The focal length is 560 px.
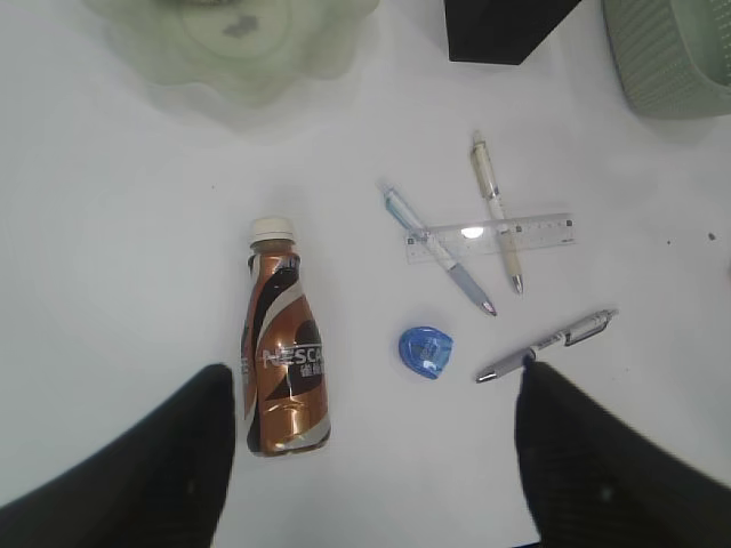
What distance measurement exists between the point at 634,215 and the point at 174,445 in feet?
1.73

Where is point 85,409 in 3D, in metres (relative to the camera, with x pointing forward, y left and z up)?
(0.393, 0.195, -0.107)

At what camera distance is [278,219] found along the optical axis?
0.41 meters

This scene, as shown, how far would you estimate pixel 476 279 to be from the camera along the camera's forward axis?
1.573 feet

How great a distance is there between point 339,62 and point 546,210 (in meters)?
0.23

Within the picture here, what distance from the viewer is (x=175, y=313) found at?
0.42 metres

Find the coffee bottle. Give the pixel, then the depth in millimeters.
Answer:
[282, 344], 378 millimeters

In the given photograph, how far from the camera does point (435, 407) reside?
17.77 inches

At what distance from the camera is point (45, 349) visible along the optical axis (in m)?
0.39

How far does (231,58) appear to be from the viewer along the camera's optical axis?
46.3 centimetres

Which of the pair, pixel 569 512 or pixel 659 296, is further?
pixel 659 296

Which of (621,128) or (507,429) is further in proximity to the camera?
(621,128)

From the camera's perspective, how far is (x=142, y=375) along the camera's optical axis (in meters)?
0.41

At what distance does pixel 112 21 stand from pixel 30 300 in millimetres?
218

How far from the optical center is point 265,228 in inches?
15.87

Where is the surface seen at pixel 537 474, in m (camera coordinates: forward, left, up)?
(0.107, -0.032, -0.042)

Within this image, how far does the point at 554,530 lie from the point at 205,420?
0.07 m

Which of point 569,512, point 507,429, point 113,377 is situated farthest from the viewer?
point 507,429
